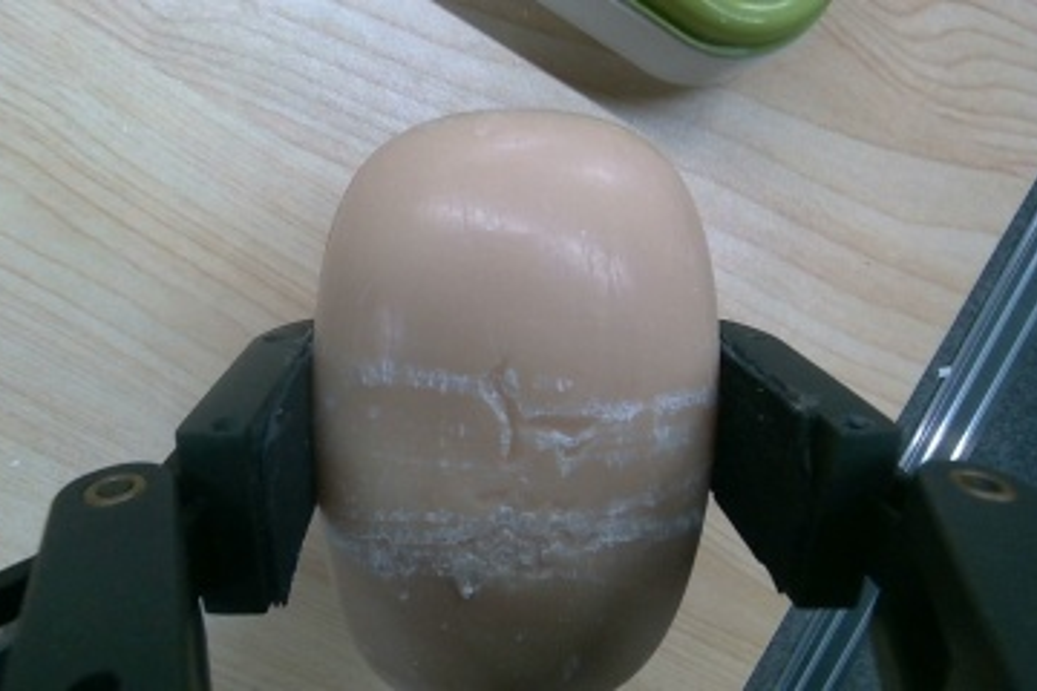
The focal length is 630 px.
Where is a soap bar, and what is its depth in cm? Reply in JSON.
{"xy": [514, 318], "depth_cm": 7.4}
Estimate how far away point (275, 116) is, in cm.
14.2
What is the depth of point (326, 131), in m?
0.14
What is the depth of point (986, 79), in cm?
15.8
